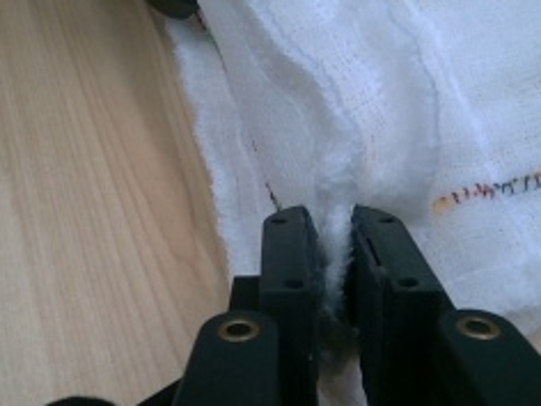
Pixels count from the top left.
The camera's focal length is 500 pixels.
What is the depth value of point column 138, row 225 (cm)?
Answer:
13.7 cm
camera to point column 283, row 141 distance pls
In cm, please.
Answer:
10.3 cm
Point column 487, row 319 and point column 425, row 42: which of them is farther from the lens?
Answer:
point column 425, row 42
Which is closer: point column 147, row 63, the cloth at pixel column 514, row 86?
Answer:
the cloth at pixel column 514, row 86
